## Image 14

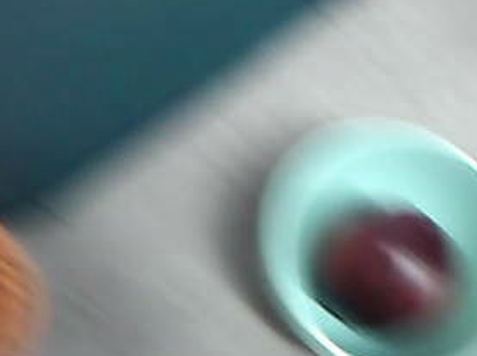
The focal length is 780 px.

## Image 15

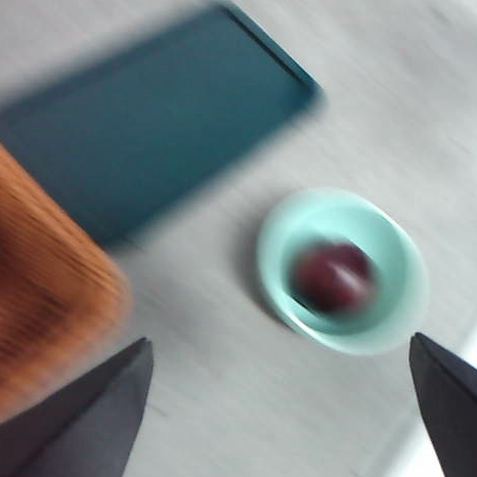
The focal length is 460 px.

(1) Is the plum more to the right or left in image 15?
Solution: Right
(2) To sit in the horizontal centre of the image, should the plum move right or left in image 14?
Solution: Left
